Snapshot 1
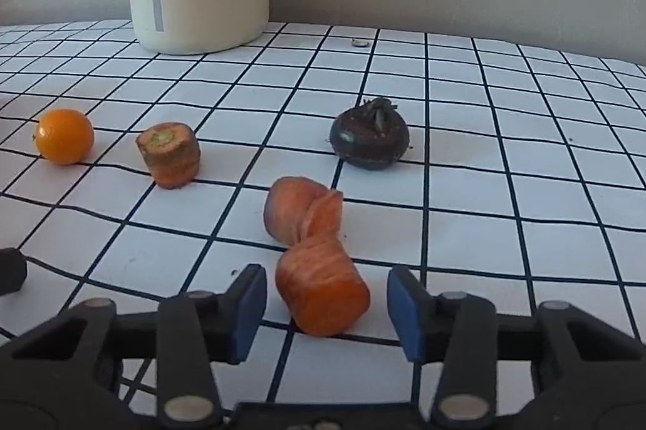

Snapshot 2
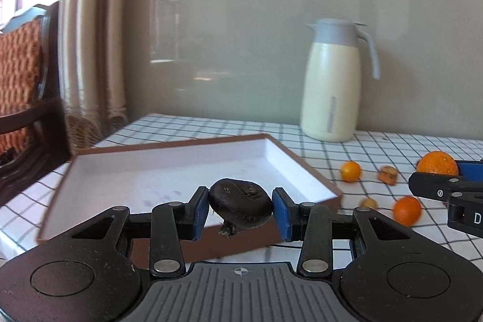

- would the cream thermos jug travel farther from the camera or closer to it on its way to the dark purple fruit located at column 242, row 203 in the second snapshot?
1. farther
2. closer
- 2
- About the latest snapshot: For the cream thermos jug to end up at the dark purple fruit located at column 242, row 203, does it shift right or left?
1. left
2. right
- 1
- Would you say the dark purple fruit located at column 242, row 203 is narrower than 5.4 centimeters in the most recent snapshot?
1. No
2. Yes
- 2
